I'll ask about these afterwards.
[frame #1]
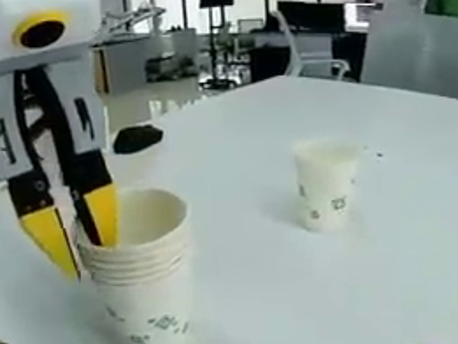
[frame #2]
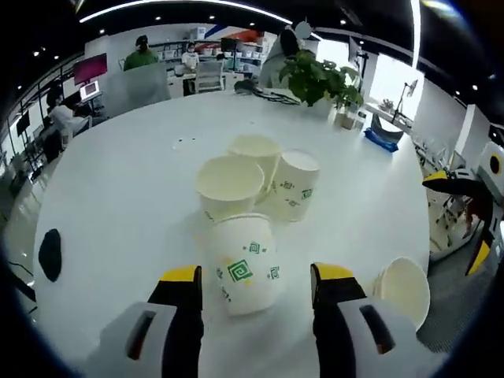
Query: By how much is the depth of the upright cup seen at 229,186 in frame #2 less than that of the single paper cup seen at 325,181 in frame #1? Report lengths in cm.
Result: 19.4 cm.
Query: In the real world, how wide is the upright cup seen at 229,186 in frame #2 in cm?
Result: 6.5 cm.
